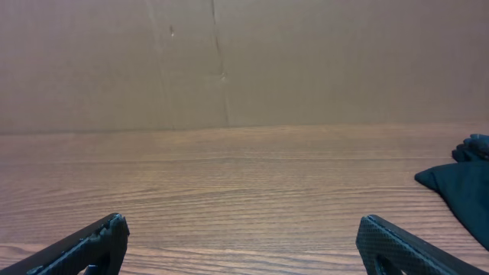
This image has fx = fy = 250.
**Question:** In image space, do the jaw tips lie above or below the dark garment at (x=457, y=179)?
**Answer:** In the image, the jaw tips are below the dark garment at (x=457, y=179).

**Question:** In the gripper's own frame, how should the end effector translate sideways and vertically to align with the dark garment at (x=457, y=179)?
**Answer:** Shift 31 cm to the right and 13 cm down.

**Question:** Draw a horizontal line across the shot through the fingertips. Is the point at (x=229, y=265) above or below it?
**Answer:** The point at (x=229, y=265) appears below the fingertips in the shot.

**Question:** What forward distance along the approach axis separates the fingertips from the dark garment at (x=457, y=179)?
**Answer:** 23 cm in the pointing direction.

